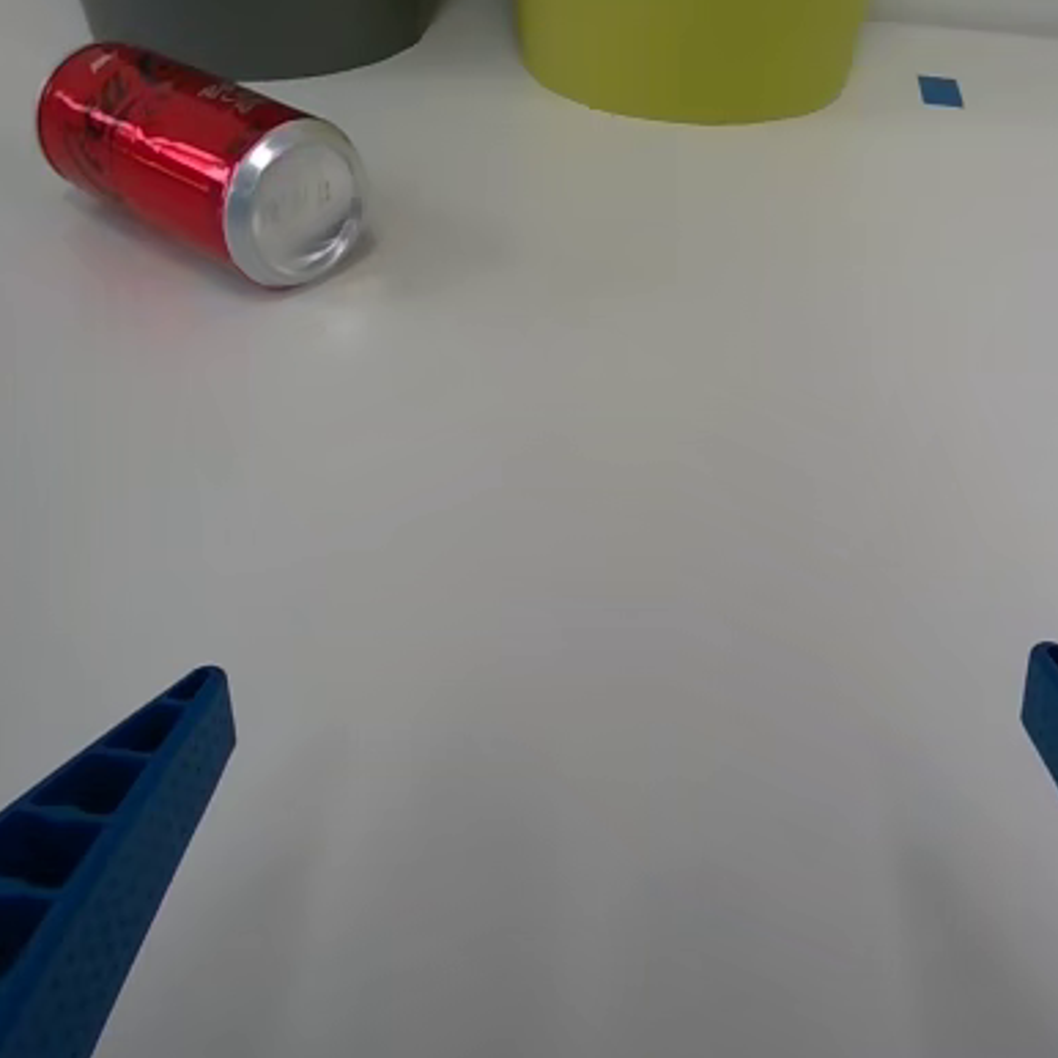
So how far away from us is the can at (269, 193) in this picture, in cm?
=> 30.6
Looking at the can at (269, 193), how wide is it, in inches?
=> 1.9
